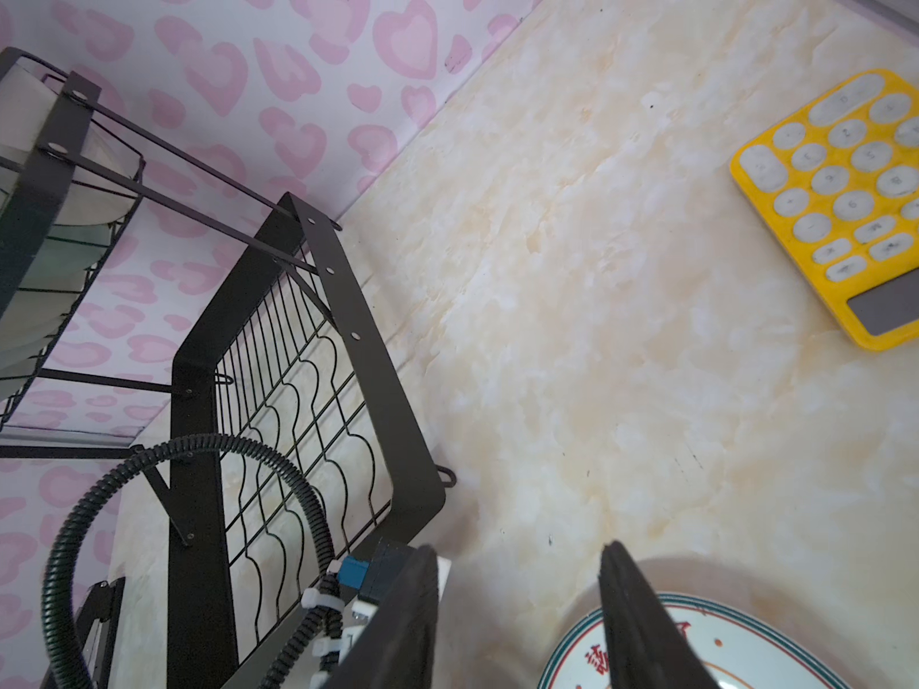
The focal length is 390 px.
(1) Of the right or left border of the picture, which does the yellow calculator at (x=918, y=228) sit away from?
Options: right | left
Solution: left
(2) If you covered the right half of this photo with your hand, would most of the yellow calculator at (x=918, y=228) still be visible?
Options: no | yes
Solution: no
